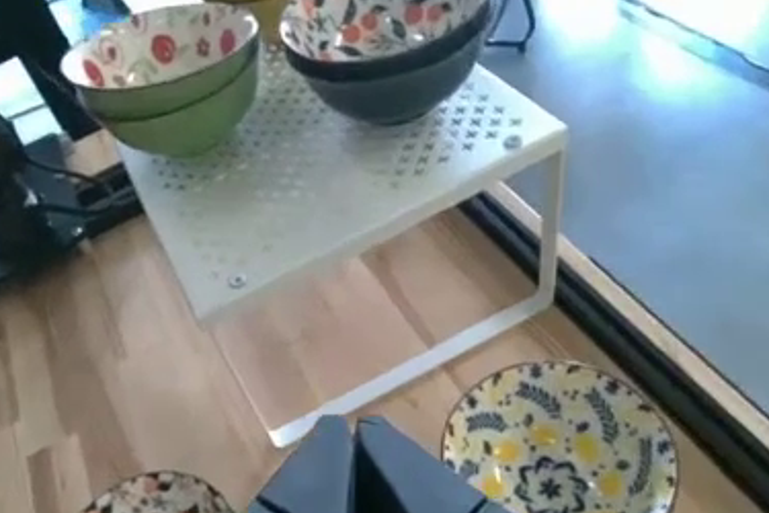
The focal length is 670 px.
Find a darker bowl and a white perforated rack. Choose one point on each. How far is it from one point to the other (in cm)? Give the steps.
Darker bowl: at (384, 101), depth ≈ 36.0 cm
White perforated rack: at (318, 183), depth ≈ 39.1 cm
Offset in the image plane ≈ 5.1 cm
Depth offset = 39.1 - 36.0 = 3.1 cm
Distance = √(offset in the image plane² + depth offset²) = √(5.1² + 3.1²) = 6.0 cm
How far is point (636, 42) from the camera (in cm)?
198.4
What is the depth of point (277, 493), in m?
0.076
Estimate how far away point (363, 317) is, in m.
0.520
